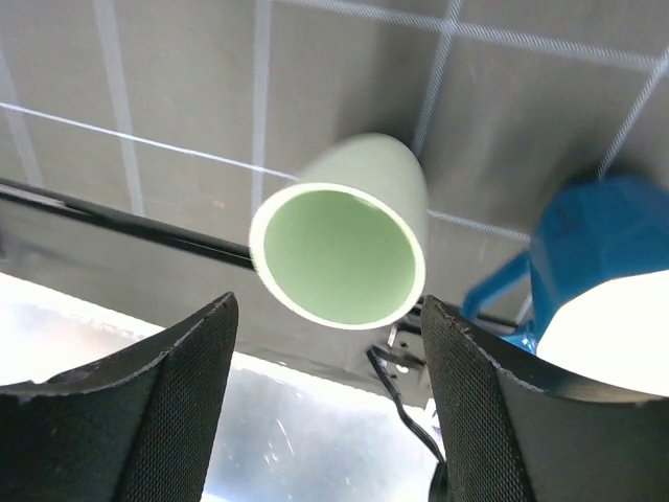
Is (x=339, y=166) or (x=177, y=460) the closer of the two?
(x=177, y=460)

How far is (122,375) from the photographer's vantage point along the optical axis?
7.3 cm

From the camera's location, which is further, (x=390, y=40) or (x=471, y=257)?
(x=471, y=257)

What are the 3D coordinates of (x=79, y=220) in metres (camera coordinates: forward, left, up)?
(0.372, 0.235, 0.028)

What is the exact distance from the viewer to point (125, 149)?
31.4 centimetres

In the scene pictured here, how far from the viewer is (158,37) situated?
0.259 meters

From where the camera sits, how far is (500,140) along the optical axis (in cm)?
23.5

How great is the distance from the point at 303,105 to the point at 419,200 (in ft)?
0.352

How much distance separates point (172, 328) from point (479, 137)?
20.1 centimetres

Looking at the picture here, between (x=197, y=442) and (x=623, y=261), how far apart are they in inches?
6.05

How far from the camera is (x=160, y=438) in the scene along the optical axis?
0.263 ft

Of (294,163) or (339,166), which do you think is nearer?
(339,166)

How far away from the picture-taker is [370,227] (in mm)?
266

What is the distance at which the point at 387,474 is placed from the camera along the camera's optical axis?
44.9cm

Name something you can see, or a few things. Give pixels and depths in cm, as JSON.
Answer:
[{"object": "pale green cup", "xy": [341, 246], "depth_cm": 24.1}]

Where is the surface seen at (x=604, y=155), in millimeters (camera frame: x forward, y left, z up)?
(224, -148, 53)

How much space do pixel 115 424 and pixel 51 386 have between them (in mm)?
11

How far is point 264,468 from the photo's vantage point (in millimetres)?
519
